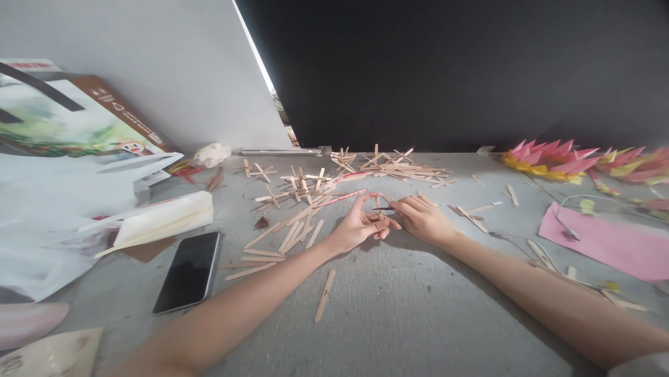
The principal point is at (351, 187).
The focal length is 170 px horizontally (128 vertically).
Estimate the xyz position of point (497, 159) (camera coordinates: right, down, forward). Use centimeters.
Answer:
(50.0, -12.6, 56.9)

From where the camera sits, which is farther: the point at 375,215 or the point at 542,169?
the point at 542,169

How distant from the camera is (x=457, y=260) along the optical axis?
32.2cm

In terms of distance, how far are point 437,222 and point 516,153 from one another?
1.522ft

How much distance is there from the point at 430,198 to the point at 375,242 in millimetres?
216

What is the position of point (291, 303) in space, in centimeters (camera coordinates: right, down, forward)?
(-10.2, 26.0, 28.0)

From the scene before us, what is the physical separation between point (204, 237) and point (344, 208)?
44.2 centimetres

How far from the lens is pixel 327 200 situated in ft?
1.466

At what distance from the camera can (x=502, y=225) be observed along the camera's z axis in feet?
1.242

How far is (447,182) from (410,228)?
26.1cm

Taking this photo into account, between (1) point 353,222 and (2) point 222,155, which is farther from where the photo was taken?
(2) point 222,155

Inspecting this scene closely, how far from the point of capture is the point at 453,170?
1.748 ft

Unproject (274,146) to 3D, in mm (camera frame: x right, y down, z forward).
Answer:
(-283, -200, 610)

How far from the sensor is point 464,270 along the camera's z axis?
309 millimetres

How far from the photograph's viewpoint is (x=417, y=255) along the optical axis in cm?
33.2

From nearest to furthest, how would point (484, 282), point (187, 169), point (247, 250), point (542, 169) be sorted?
point (484, 282), point (247, 250), point (542, 169), point (187, 169)

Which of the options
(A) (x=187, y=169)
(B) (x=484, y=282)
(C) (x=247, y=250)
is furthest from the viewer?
(A) (x=187, y=169)

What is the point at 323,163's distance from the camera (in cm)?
59.8

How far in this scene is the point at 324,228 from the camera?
1.266 ft

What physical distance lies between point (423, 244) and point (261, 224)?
1.214 ft

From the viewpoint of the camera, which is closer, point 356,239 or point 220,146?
point 356,239

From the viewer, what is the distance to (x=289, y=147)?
60.6cm

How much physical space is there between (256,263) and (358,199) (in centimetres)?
26.6
